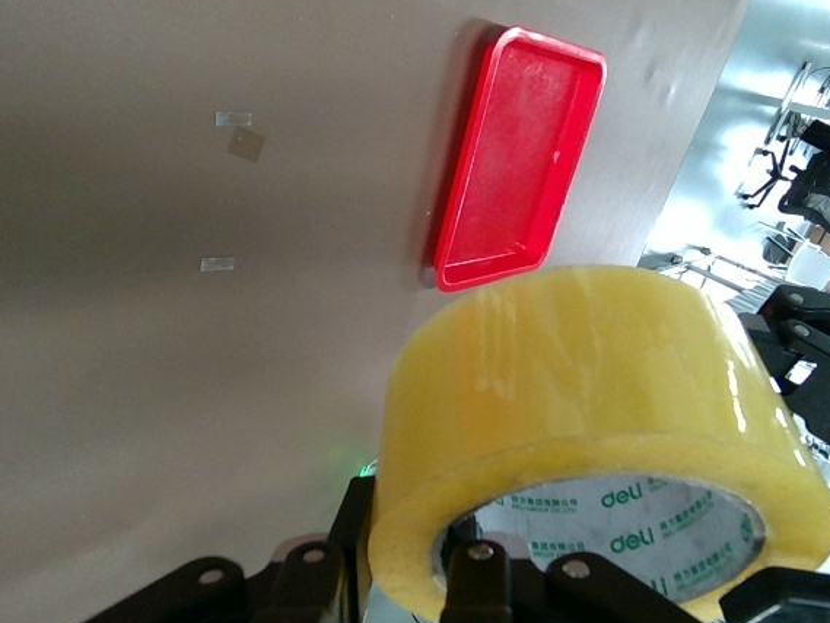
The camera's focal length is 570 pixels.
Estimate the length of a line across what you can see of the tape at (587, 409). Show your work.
Actual size ~ 8.7 cm
Opposite edges: (383, 442), (803, 444)
Size in the image = sqrt((803 - 383)**2 + (444 - 442)**2) = 420 px
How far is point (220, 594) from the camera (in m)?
0.105
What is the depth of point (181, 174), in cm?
45.1
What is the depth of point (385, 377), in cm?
79.8
